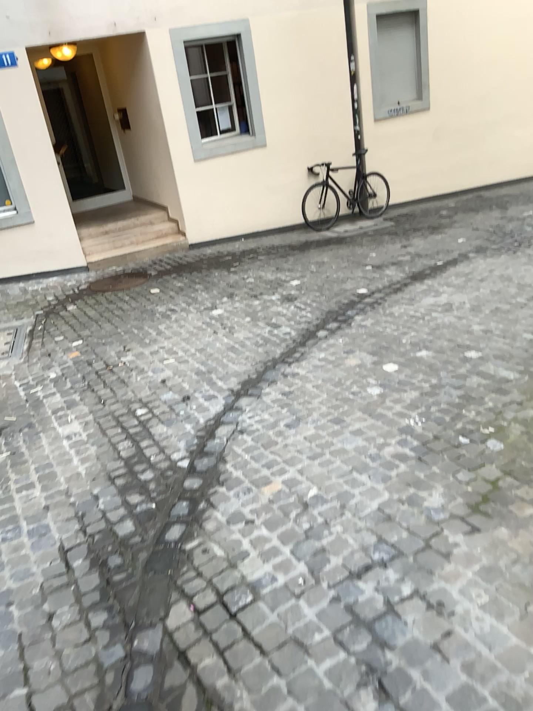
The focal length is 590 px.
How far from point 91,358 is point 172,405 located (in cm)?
123

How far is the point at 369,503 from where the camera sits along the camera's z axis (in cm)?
246

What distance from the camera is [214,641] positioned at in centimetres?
191

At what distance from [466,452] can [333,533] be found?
0.85 metres

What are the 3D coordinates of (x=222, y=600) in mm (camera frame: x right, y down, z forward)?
(-151, 882, 2068)

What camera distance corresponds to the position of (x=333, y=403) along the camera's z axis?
11.5 feet

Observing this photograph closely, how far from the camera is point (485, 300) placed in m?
4.51

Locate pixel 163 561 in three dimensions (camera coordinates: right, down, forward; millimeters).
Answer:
(-400, 841, 2332)

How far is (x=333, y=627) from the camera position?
182 centimetres

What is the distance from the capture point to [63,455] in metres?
3.27

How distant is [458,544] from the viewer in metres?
2.15

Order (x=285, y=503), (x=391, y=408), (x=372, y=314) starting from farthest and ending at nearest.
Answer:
(x=372, y=314) > (x=391, y=408) > (x=285, y=503)

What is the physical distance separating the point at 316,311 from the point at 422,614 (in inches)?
123

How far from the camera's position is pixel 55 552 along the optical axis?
2451 millimetres

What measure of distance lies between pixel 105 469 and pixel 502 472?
1926 mm

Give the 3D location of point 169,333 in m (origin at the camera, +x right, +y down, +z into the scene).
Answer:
(-0.77, -0.12, 4.75)

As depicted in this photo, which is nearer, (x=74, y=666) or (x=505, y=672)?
(x=505, y=672)

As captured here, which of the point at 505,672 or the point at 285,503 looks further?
the point at 285,503

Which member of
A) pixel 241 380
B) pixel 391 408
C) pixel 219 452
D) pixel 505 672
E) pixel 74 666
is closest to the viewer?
pixel 505 672

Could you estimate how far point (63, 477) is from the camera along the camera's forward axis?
9.98ft

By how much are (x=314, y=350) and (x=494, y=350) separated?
118 centimetres

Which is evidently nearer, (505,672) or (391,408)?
(505,672)

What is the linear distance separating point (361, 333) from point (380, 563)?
2.35 m
